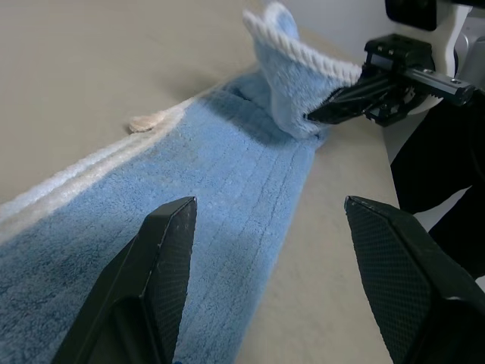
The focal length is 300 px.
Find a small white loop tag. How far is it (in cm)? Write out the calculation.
Pixel: (148, 121)
Opposite edges: (128, 127), (164, 118)
Span in pixels = √((164 − 128)² + (127 − 118)²) = 37 px
Physical span ≈ 2.4 cm
Distance from the camera = focal length × physical span / span in pixels = 300 × 2.4 / 37 = 19.5 cm
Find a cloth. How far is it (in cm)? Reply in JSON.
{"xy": [216, 201], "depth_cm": 17.0}
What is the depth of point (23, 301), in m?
0.099
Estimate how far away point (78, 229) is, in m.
0.126
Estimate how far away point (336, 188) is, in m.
0.253
